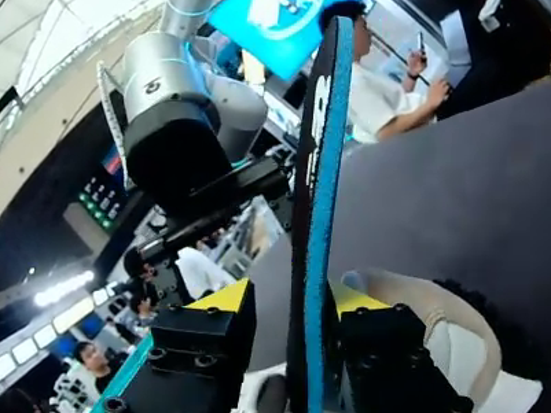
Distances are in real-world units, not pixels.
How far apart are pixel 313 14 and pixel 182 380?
5.441 ft

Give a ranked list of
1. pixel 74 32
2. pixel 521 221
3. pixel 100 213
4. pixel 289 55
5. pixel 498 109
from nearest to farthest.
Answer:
pixel 521 221, pixel 498 109, pixel 289 55, pixel 74 32, pixel 100 213

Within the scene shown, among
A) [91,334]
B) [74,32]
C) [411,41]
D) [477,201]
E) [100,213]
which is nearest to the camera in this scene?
[477,201]

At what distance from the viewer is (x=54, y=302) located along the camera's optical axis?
430.9cm

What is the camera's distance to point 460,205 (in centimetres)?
26.5

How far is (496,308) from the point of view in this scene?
0.149 m

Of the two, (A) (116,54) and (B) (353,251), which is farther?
(A) (116,54)

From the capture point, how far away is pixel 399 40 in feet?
6.935

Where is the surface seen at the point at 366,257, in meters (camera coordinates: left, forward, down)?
(-0.124, 0.384, 0.072)

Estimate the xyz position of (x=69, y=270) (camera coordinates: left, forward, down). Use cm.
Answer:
(414.3, 470.8, 144.1)

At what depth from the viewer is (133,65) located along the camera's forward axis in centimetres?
27.8

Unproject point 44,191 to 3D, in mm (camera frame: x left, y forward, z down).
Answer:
(4701, 4546, -125)

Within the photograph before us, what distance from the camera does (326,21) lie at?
41.38 inches

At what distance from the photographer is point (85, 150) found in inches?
189.71

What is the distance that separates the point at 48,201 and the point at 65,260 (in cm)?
123.6

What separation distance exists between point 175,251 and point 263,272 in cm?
65.2

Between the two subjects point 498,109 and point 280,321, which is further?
point 280,321

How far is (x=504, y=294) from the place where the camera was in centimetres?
14.9

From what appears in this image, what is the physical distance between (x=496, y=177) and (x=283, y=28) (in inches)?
58.93

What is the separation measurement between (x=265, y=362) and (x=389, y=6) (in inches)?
74.11

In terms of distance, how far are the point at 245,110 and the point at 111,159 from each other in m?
5.667

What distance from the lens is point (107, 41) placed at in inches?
159.23

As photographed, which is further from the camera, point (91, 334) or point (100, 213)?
point (100, 213)
